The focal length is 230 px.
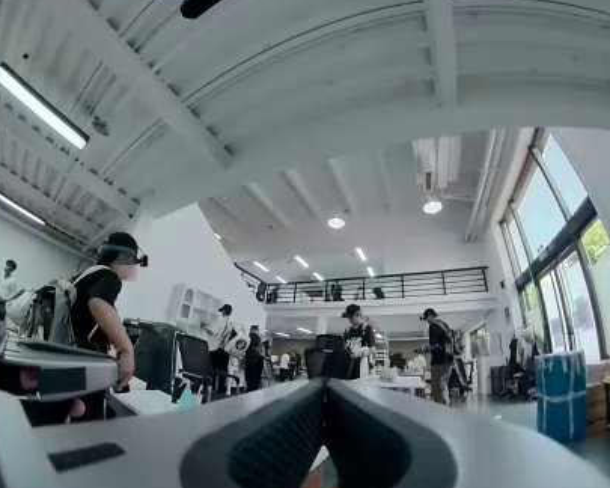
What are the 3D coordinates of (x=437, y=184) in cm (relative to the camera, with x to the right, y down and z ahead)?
(342.7, -163.1, 536.8)

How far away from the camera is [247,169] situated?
6.680 ft

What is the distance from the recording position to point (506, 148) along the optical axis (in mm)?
3544

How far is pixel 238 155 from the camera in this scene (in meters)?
2.142

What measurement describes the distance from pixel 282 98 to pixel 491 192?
5.719 m

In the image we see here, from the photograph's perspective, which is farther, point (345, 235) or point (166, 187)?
point (345, 235)

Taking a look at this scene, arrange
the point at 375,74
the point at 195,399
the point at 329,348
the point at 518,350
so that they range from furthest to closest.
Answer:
the point at 518,350 → the point at 329,348 → the point at 375,74 → the point at 195,399

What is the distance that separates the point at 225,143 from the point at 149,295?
2847 millimetres

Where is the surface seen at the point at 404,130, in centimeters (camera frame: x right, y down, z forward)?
(69.4, -83.3, 147.9)

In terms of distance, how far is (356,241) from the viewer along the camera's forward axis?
288.47 inches

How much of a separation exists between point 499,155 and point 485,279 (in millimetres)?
3617

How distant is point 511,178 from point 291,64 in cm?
531.1

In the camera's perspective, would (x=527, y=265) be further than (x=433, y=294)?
No

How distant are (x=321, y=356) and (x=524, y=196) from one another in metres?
5.561

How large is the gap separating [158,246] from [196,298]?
1.190m

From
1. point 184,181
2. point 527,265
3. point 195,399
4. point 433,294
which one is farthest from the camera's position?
point 433,294

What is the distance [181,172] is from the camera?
2.466 meters

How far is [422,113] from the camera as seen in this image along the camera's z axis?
1.390 metres

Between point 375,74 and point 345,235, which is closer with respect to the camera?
point 375,74

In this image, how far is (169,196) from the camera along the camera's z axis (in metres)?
2.627

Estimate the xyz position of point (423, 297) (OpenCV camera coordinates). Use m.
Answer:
(3.445, 1.514, 5.950)

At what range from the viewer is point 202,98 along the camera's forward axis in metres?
1.697

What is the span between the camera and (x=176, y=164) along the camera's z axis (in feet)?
7.765
